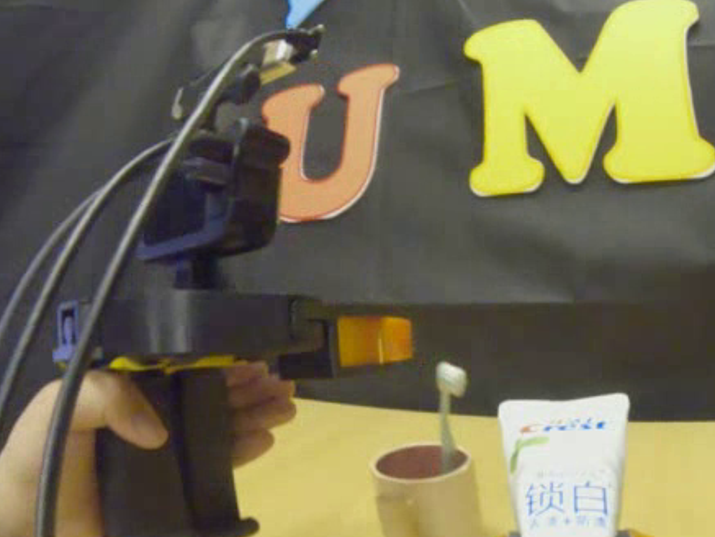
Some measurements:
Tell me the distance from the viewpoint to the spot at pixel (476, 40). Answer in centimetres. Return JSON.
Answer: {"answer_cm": 79.6}
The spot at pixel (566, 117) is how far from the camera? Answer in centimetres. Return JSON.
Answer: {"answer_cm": 69.1}
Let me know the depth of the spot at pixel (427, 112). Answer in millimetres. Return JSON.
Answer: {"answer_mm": 847}
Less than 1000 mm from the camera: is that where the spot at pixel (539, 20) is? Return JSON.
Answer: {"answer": true}
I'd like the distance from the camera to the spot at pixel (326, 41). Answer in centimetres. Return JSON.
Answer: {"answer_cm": 103.9}
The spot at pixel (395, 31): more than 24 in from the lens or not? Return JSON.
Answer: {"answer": true}
